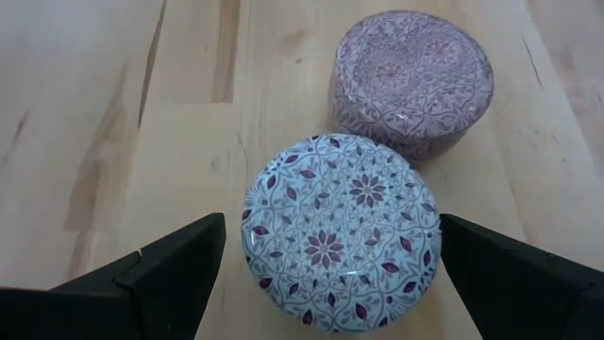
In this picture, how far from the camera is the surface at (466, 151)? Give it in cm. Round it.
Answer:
17 centimeters
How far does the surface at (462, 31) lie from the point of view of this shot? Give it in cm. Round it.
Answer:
15 centimeters
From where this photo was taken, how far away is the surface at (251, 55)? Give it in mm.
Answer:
189 millimeters
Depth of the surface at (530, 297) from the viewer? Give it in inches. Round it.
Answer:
3 inches
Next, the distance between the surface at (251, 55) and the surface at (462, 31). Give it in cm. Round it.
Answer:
12 centimeters
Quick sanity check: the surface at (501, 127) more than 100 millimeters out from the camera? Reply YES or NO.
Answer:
YES
